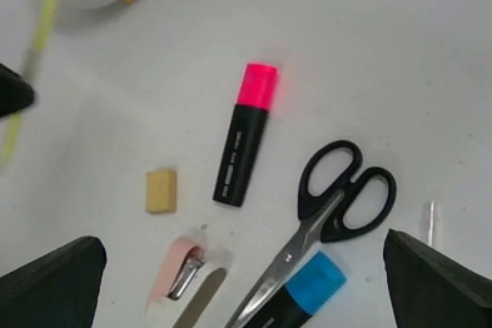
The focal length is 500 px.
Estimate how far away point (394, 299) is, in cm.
13.9
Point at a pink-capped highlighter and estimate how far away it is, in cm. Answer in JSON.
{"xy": [251, 114], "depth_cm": 35.3}
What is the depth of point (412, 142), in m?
0.313
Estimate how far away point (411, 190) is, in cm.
30.7
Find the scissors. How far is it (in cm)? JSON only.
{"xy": [321, 212], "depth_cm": 32.5}
